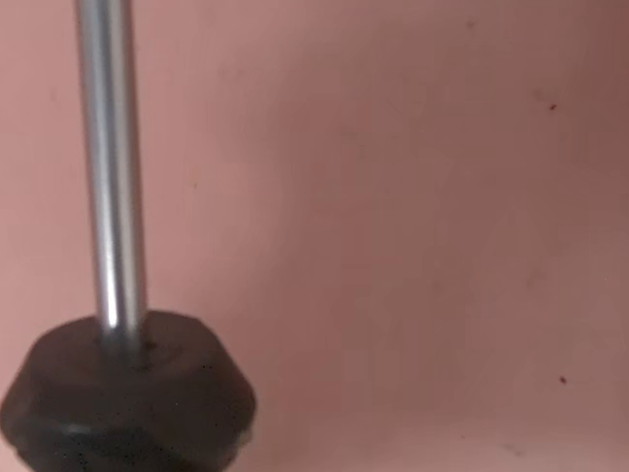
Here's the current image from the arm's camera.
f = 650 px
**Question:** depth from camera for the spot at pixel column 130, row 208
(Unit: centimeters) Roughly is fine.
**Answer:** 8 cm

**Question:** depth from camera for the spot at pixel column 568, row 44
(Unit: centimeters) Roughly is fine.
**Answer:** 12 cm

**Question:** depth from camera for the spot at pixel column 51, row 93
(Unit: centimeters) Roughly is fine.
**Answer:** 12 cm

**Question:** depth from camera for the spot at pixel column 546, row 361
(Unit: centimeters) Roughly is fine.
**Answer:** 13 cm

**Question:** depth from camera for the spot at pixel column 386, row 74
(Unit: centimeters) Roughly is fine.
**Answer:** 12 cm

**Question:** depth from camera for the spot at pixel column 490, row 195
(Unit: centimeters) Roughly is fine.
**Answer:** 13 cm

